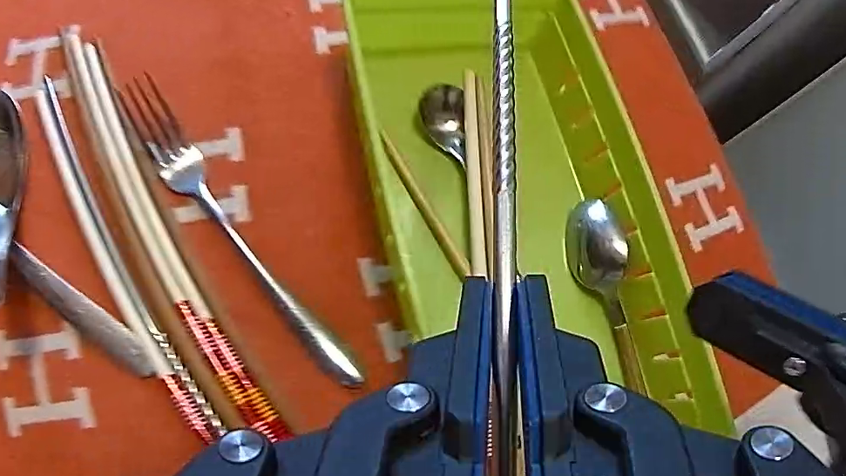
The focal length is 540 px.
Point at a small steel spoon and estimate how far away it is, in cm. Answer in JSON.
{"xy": [442, 118], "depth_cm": 24.4}
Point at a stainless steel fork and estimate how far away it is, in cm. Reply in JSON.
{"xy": [235, 231], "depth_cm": 20.4}
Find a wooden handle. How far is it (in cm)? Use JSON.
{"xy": [630, 356], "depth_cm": 23.4}
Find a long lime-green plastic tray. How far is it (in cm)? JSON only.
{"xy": [366, 109], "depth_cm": 19.8}
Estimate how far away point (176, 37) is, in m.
0.229
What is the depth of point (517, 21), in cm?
27.8
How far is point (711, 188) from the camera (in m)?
0.305
